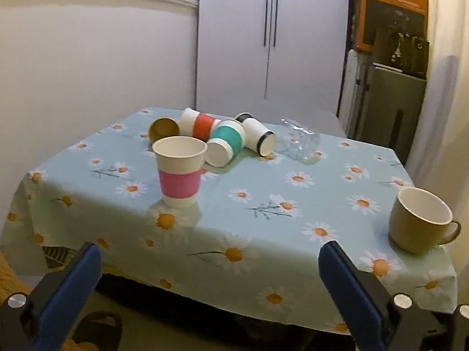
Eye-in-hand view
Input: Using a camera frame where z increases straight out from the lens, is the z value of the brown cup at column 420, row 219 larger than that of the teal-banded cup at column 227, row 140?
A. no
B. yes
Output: A
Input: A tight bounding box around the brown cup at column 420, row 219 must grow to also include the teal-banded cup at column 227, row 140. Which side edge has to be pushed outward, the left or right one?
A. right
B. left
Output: B
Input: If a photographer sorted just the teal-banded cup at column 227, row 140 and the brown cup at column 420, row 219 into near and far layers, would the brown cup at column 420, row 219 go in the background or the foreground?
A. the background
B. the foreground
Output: B
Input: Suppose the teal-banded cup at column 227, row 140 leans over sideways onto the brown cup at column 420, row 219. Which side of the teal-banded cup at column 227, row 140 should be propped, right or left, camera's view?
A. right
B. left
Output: A
